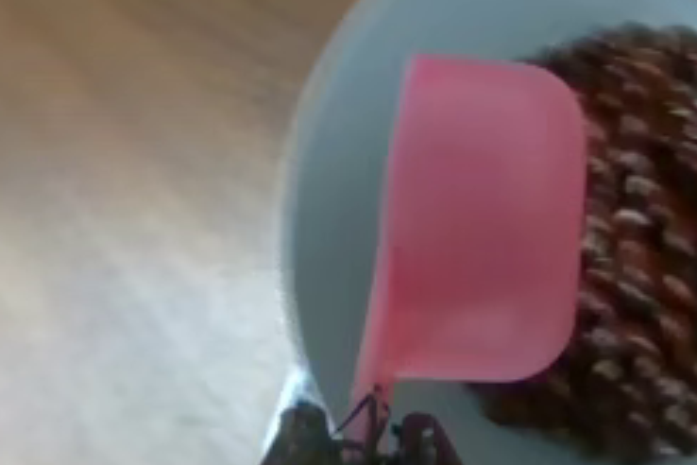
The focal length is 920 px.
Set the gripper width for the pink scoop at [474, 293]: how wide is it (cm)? 2.7 cm
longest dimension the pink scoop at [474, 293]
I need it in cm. 4.3 cm
